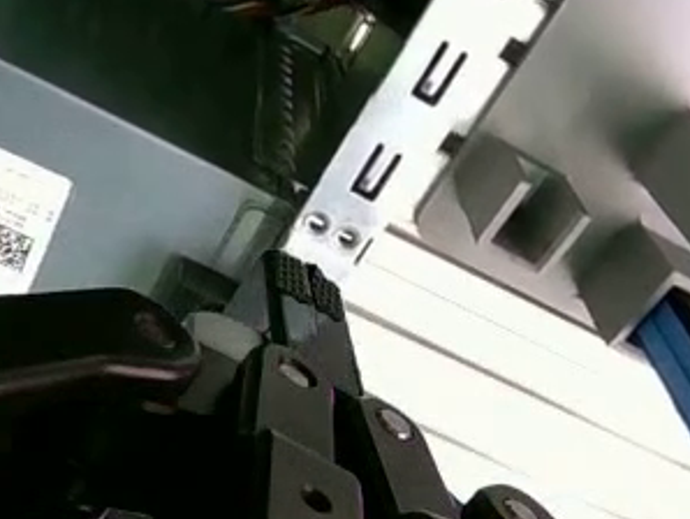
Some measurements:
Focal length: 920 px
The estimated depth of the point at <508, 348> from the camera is 41.5 centimetres.
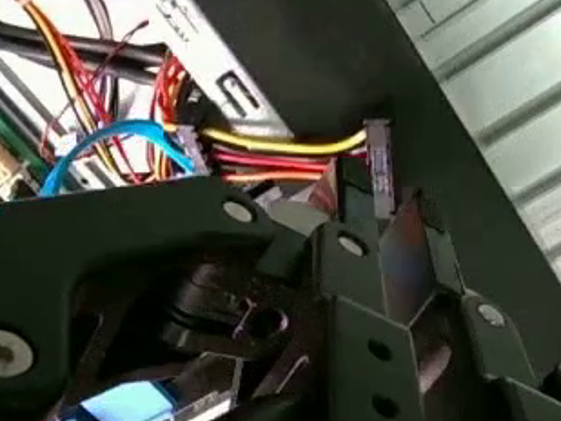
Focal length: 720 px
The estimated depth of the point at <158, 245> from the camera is 9.9 centimetres.
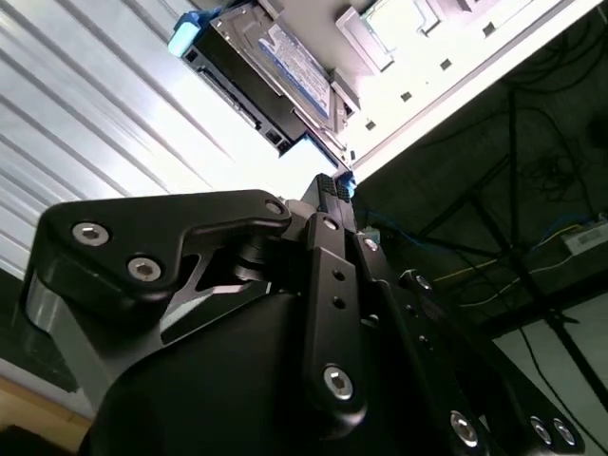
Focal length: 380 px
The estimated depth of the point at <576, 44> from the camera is 104.0 centimetres.
